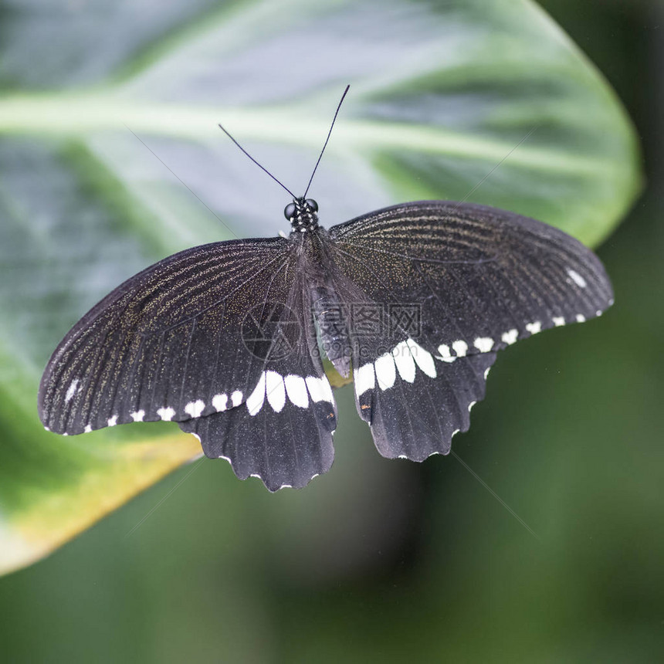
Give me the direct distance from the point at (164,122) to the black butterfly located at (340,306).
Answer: roughly 4.5 cm
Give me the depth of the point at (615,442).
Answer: roughly 16.4 cm
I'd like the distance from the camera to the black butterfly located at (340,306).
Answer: roughly 14.8 cm
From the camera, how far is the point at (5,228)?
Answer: roughly 15.7 cm
